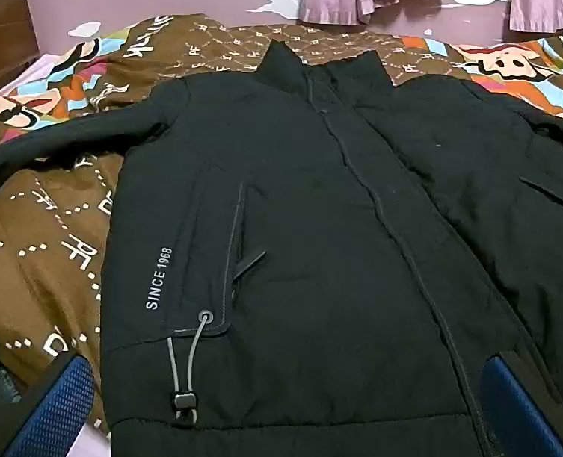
Question: Is pixel (454,173) farther from the camera than pixel (184,376)? Write 1 for yes and 0 for no.
Answer: 1

Question: How far away does pixel (1,78) sit from the point where this was shot?
Answer: 1.157 m

Question: Estimate the true distance between pixel (316,395) and pixel (158,33).
Answer: 1.130 m

Question: How far back from the lens is pixel (422,174)?
Answer: 0.462 m

Question: What depth would a depth sensor at the camera report for pixel (158,33)?
Answer: 1.115 m

Question: Let me know the depth of pixel (316,395).
Answer: 0.226 m

Question: Length of the straight line joining pixel (454,173) and pixel (1,78)?
Answer: 1.316 m

